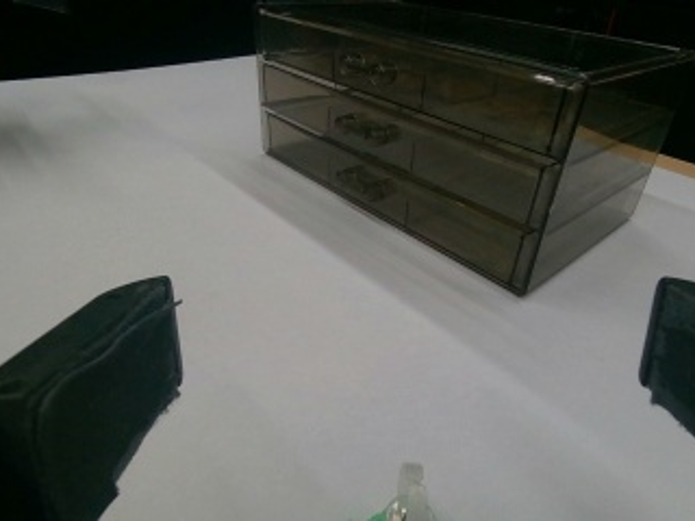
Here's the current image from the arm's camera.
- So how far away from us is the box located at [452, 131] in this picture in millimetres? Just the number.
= 225
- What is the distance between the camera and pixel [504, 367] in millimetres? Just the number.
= 186
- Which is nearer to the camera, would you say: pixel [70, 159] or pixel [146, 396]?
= pixel [146, 396]
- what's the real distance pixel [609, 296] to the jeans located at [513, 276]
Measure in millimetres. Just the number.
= not found
